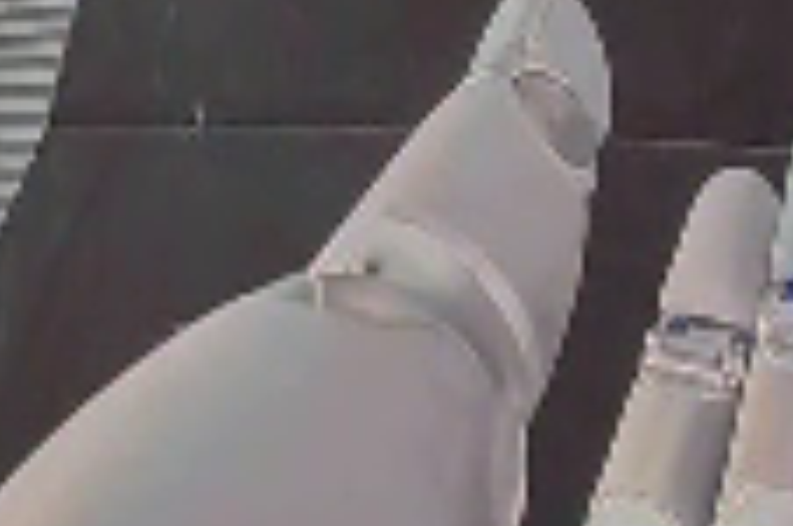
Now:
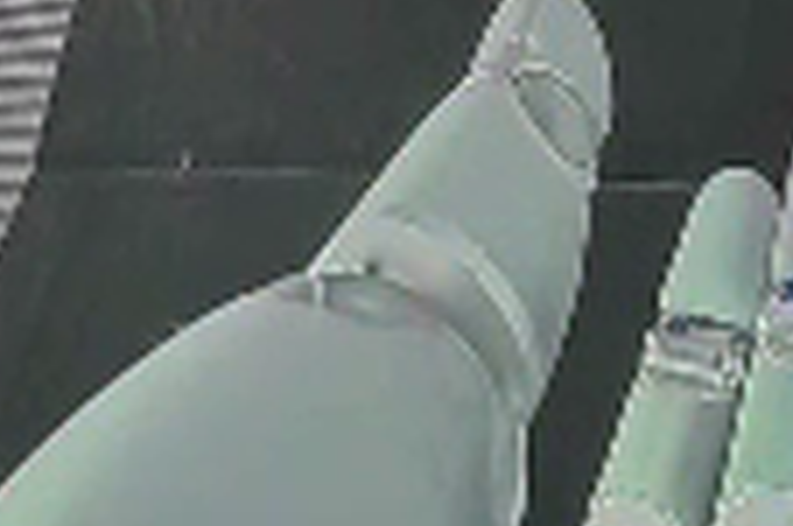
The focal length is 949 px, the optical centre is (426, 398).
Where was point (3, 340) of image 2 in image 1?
[17, 294]
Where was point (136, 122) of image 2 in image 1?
[151, 77]
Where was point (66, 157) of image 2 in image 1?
[80, 114]
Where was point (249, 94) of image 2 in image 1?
[264, 50]
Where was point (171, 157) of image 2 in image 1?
[187, 112]
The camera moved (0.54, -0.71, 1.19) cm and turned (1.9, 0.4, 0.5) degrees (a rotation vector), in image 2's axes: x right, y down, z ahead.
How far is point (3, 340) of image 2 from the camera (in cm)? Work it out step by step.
In image 1: (17, 294)
Lens distortion: too large to triangulate
Depth by eye ≈ 114.2 cm
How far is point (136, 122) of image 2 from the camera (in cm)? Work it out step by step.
In image 1: (151, 77)
Lens distortion: too large to triangulate
Depth by eye ≈ 111.9 cm
